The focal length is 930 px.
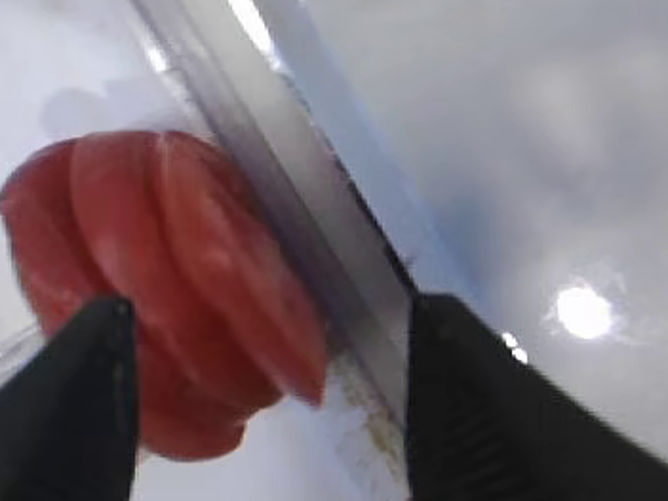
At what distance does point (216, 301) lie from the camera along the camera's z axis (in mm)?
182

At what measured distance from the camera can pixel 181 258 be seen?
0.598 ft

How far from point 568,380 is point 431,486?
15.1 centimetres

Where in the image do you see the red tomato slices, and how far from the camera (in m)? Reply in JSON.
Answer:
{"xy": [160, 277], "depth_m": 0.206}

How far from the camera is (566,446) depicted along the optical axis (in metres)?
0.084

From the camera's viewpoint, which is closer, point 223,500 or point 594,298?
point 594,298

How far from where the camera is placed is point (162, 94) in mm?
250

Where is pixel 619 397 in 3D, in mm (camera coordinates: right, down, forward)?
(73, 37, 253)

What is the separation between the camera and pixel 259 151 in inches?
9.86

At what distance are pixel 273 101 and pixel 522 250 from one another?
7.6 cm

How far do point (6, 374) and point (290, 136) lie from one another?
113mm

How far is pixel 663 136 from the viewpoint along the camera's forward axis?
0.235 meters

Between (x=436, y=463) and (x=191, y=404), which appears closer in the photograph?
(x=436, y=463)

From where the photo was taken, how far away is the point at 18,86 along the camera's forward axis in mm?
256

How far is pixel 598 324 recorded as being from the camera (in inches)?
9.81

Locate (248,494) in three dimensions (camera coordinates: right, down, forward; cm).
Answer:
(-2.5, 7.0, 27.8)

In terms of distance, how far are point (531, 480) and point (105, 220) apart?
5.78 inches
